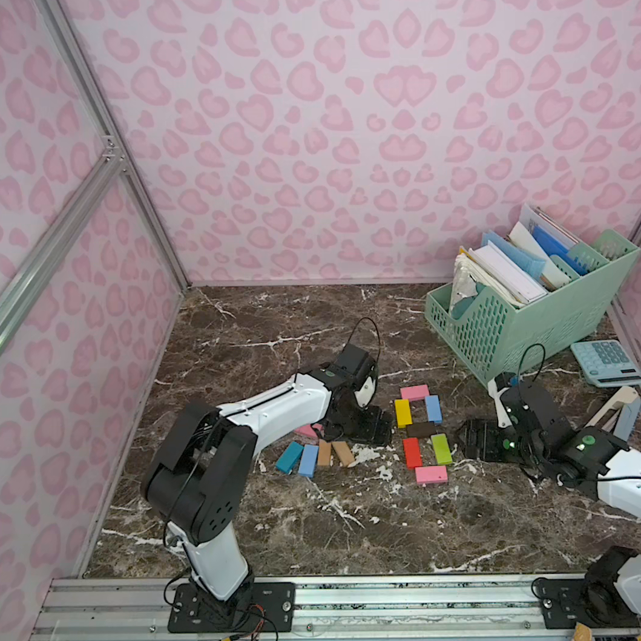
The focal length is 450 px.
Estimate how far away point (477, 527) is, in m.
0.83
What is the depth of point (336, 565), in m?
0.80
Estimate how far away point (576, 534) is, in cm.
82.5
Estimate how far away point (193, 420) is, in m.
0.49
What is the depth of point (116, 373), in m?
0.98
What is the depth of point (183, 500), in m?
0.44
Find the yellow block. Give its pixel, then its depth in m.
(405, 414), 0.973 m
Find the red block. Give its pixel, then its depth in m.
(412, 446), 0.927 m
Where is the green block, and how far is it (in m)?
(443, 455), 0.908 m
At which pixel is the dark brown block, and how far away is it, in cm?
(416, 429), 95.9 cm
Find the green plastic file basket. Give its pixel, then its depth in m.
(500, 342), 0.896 m
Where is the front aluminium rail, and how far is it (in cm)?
(91, 618), 74.8 cm
